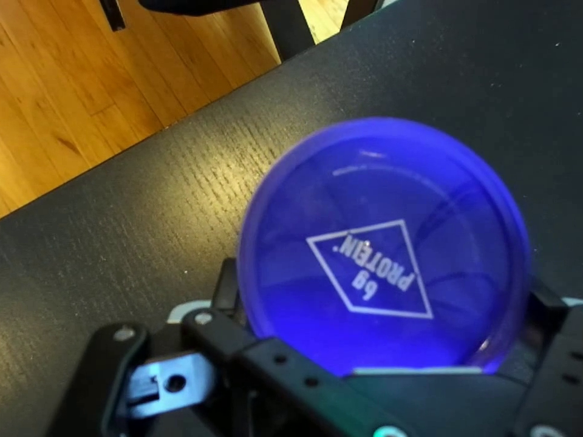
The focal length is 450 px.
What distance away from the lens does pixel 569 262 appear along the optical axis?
0.272 m

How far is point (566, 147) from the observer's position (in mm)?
288

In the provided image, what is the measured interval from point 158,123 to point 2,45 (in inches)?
15.74

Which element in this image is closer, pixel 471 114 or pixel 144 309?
pixel 144 309

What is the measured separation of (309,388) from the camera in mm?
84

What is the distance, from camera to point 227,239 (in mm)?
251

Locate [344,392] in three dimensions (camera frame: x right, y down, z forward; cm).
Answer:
(0.9, 3.2, 8.0)

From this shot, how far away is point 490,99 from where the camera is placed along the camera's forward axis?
289 mm

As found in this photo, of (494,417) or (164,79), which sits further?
(164,79)

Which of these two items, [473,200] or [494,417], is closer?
[494,417]

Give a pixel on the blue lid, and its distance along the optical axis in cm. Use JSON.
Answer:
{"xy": [383, 201], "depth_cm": 14.7}

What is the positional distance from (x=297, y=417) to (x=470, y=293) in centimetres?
8.4

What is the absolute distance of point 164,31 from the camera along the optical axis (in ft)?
3.430

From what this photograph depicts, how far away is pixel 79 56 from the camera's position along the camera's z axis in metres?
1.012

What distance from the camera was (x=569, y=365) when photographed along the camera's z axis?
9.1cm

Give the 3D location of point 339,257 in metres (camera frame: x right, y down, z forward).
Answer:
(0.016, 0.013, 0.144)

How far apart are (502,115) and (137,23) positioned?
0.986m

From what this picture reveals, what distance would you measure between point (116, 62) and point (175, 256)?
0.923 m
